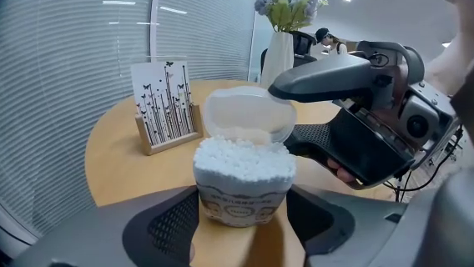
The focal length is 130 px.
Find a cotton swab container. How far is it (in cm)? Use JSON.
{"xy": [244, 170], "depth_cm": 6.6}
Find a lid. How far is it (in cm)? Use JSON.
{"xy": [247, 113], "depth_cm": 8.6}
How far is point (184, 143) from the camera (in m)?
0.20
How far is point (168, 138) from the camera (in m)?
0.19
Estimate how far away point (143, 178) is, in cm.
12.6
